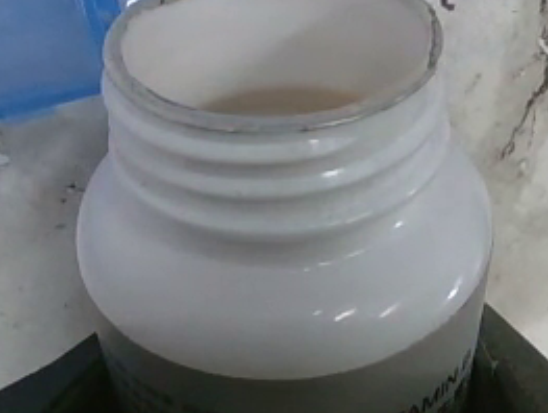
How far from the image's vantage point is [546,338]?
0.579 ft

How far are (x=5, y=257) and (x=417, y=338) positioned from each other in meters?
0.085

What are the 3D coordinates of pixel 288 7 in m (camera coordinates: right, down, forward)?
(0.002, -0.024, 0.098)

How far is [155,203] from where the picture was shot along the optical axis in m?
0.083

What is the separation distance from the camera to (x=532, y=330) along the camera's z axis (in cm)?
17.5

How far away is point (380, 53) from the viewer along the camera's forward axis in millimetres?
94

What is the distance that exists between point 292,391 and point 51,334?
77 mm

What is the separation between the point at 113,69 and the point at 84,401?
0.140ft

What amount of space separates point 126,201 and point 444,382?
1.69 inches

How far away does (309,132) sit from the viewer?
0.243ft

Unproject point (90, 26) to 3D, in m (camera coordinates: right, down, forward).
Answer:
(-0.026, -0.025, 0.118)

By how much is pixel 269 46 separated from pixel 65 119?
0.055 metres

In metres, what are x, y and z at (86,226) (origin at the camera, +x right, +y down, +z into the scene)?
(-0.021, 0.002, 0.095)

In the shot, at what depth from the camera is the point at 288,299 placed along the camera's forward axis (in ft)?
0.270

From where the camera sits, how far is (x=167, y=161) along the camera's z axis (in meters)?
0.080

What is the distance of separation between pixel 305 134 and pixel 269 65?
0.028 meters

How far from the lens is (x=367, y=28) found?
95 mm

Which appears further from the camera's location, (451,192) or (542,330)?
(542,330)

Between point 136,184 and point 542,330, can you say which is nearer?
point 136,184

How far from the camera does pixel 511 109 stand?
161 mm
